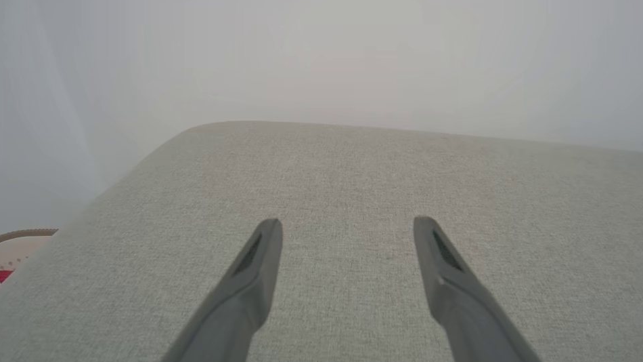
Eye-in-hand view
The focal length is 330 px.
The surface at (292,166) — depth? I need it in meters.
0.401 meters
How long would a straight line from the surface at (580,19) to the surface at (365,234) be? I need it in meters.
0.591 meters
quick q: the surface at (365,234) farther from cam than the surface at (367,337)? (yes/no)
yes
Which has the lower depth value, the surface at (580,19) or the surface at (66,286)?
the surface at (66,286)
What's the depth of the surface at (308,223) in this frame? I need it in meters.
0.318 meters
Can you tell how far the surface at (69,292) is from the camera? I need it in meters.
0.262 meters
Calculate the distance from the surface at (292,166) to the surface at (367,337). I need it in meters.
0.226 meters
